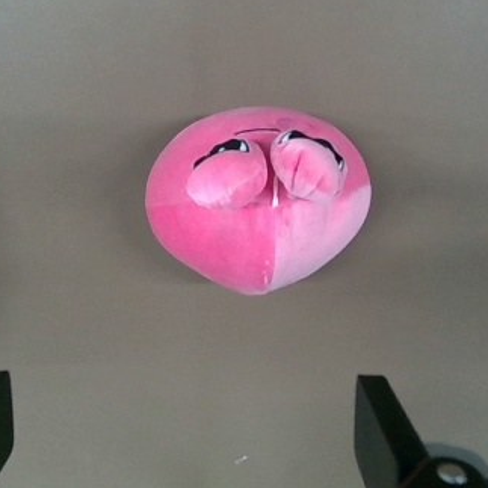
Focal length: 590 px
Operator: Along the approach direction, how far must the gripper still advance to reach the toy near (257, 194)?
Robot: 242 millimetres or so.
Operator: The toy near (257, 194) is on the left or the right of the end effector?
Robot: Right, that's it.
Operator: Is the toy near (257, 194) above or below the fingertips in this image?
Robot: In the image, the toy near (257, 194) is above the fingertips.
